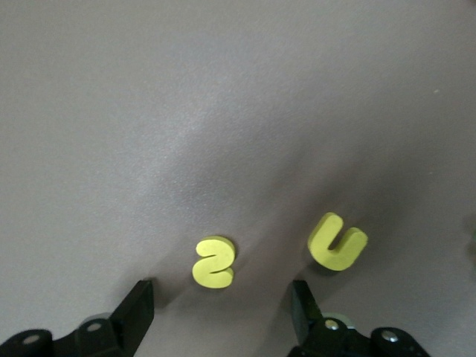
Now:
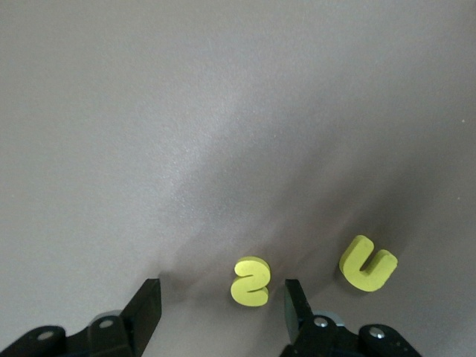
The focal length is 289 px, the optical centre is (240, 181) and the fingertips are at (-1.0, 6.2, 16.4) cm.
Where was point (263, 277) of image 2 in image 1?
[227, 257]
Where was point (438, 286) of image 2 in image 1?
[408, 264]
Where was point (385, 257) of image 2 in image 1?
[355, 235]
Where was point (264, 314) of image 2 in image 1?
[229, 297]
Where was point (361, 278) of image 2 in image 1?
[330, 257]
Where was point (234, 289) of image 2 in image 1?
[196, 270]
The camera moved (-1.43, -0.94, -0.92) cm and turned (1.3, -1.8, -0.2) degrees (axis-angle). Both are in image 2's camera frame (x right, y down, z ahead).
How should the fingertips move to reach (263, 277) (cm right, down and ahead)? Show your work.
Match in image 1: (227, 257)
Lens distortion: small
Without the rotation = (227, 257) rotated by (-1.3, 1.8, 0.2) degrees = (236, 264)
Shift in x = 236 - 263 = -27 px
Pixels from centre = 236 - 240 = -4 px
Depth = (focal length · move right - pixels from centre · move ahead) / shift = (289 · (-1.43) - (-4) · (-0.92)) / (-27) = (-413.27 - 3.68) / (-27) = -416.95 / (-27) = 15.4 cm
Right of the camera = (x - centre x) · depth / focal length = (263 - 240) · 15.4 / 289 = 1.2 cm
Down from the camera = (y - centre y) · depth / focal length = (277 - 181) · 15.4 / 289 = 5.1 cm
From the fingertips = (right, down, depth) - fingertips = (1.2, 5.1, 15.4) - (-1.0, 6.2, 16.4) = (2.2, -1.1, -1.0) cm
Between the fingers? maybe
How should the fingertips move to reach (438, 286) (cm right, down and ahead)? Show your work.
Match in image 1: (408, 264)
Lens distortion: small
Without the rotation = (408, 264) rotated by (-1.3, 1.8, 0.2) degrees = (421, 273)
Shift in x = 421 - 438 = -17 px
Pixels from centre = 421 - 240 = 181 px
Depth = (focal length · move right - pixels from centre · move ahead) / shift = (289 · (-1.43) - 181 · (-0.92)) / (-17) = (-413.27 - (-166.52)) / (-17) = -246.75 / (-17) = 14.5 cm
Right of the camera ≈ 10.1 cm
Down from the camera ≈ 5.3 cm
From the fingertips = (right, down, depth) - fingertips = (10.1, 5.3, 14.5) - (-1.0, 6.2, 16.4) = (11.1, -0.9, -1.9) cm
Between the fingers? no
